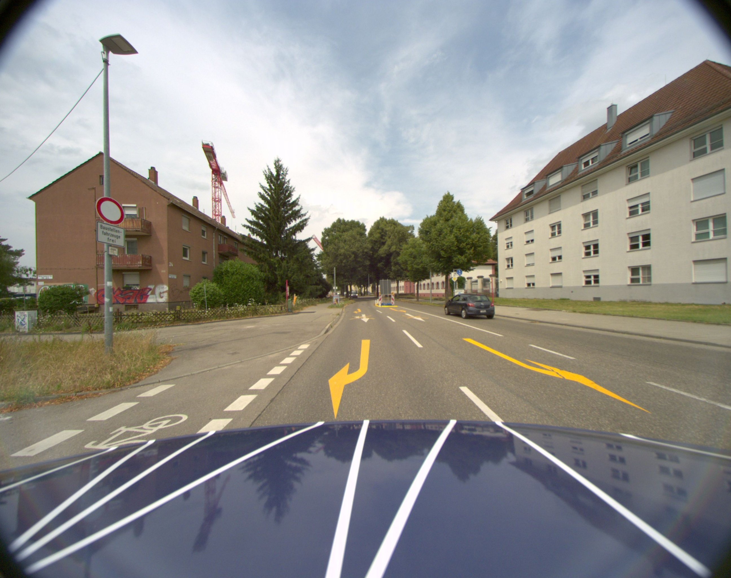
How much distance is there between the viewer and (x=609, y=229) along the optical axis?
22101mm

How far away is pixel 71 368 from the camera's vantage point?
498cm

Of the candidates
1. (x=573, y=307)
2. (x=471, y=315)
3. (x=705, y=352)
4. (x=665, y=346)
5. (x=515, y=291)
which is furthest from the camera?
(x=515, y=291)

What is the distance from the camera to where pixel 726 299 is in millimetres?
15523

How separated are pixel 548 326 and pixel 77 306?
91.1 ft

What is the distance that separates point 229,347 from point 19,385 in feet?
12.7

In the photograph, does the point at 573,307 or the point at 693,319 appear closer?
the point at 693,319

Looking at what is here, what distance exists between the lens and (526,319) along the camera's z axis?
46.8 ft

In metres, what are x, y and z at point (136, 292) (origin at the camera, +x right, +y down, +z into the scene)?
(-18.78, 0.08, 20.92)

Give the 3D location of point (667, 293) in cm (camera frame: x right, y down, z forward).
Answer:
(2140, 14, 1830)

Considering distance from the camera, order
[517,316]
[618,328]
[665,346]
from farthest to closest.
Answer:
[517,316] > [618,328] > [665,346]

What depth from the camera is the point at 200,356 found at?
683 centimetres

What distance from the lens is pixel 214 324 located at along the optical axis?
13932mm

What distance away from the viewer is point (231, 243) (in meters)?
34.3

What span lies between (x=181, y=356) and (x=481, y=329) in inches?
416

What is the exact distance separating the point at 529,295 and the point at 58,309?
41954 mm

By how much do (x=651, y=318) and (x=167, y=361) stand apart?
1913cm

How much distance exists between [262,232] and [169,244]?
37.1 ft

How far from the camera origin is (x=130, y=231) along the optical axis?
65.0ft

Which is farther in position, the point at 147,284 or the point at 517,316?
the point at 147,284

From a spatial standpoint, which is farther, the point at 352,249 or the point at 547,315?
the point at 352,249

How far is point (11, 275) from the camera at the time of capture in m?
30.3

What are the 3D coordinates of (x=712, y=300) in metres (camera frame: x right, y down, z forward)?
(21.62, 0.56, 16.06)
